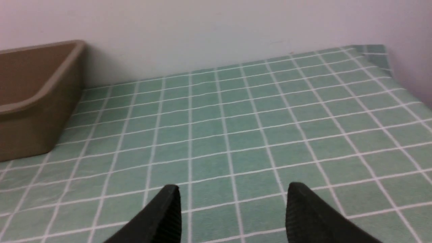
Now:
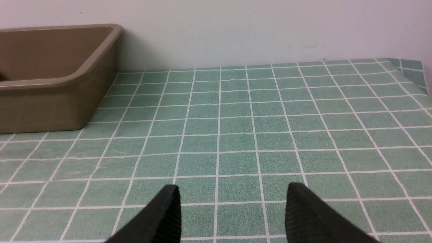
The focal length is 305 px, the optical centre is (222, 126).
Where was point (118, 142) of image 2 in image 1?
[87, 161]
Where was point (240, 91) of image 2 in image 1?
[210, 94]
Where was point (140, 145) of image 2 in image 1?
[110, 161]
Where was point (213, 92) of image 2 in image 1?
[183, 98]
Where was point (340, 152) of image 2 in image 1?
[309, 142]
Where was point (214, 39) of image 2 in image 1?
[179, 45]
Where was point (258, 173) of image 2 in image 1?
[230, 174]
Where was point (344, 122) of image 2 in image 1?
[312, 113]
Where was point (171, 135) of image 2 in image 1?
[142, 147]
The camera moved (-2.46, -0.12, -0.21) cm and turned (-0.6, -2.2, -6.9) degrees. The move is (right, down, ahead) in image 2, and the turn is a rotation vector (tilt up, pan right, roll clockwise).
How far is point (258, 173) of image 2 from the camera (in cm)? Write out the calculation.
Match in image 1: (230, 174)
Lens distortion: small
With the camera's turn undone = (230, 174) rotated by (0.6, 2.2, 6.9) degrees = (236, 172)
Parallax in x = 236 - 258 = -22 px
Pixels from centre = 236 - 222 = 14 px
Depth = (focal length × move right - pixels from centre × move ahead) / parallax = (305 × (-2.46) - 14 × (-0.21)) / (-22) = (-750.3 - (-2.94)) / (-22) = -747.36 / (-22) = 34.0 cm
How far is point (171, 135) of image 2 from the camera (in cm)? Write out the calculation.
Match in image 1: (142, 147)
Lens distortion: small
With the camera's turn undone = (142, 147) rotated by (0.6, 2.2, 6.9) degrees = (153, 135)
Parallax in x = 153 - 171 = -18 px
Pixels from centre = 153 - 222 = -69 px
Depth = (focal length × move right - pixels from centre × move ahead) / parallax = (305 × (-2.46) - (-69) × (-0.21)) / (-18) = (-750.3 - 14.49) / (-18) = -764.79 / (-18) = 42.5 cm
